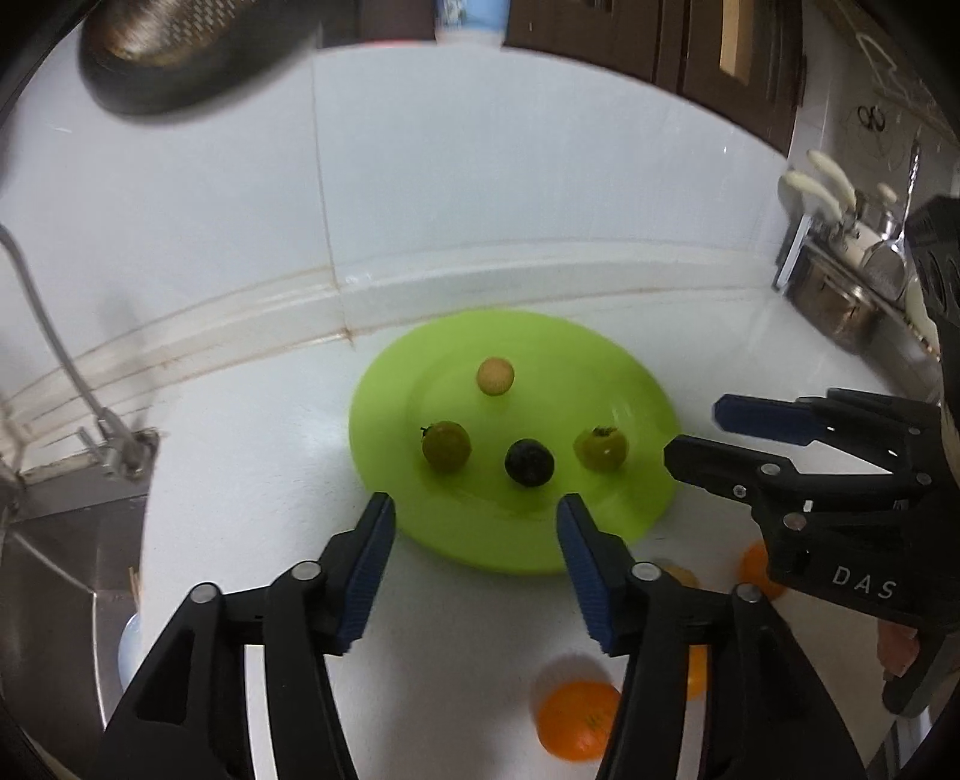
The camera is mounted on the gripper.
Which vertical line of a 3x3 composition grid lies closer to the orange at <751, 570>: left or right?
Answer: right
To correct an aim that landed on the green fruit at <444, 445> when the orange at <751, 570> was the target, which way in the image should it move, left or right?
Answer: right
